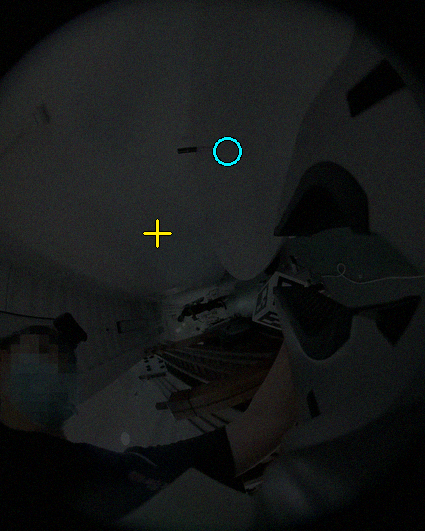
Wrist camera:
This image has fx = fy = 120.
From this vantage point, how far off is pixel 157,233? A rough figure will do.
~1.0 m
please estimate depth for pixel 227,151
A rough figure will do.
~0.2 m
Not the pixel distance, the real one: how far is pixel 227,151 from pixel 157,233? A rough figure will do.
~0.9 m
